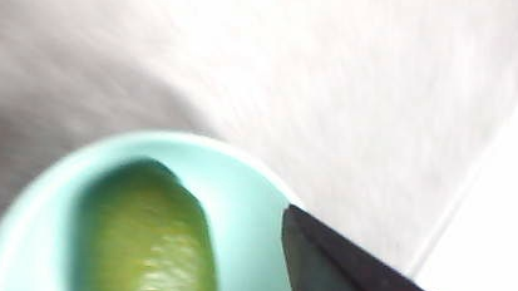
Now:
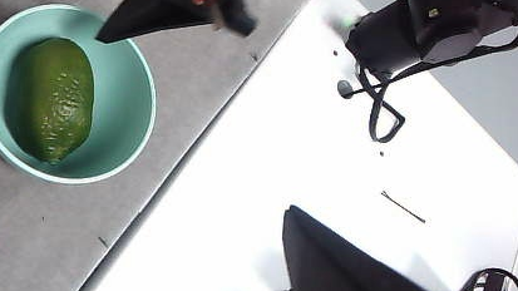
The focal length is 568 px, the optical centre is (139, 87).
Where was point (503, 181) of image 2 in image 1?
out of view
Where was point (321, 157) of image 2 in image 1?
out of view
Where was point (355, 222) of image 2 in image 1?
out of view
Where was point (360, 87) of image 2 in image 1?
out of view
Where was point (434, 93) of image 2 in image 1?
out of view
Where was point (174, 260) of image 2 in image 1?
out of view
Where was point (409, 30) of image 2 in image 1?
out of view
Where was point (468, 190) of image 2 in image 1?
out of view
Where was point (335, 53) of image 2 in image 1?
out of view
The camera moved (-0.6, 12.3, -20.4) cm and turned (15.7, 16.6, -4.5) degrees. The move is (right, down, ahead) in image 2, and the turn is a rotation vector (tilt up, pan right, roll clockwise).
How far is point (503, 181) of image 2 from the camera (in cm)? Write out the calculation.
Same point in image 1: out of view, so can't triangulate
Depth by eye ≈ 61.3 cm
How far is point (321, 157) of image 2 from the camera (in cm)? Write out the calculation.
Same point in image 1: out of view, so can't triangulate
Depth by eye ≈ 51.4 cm
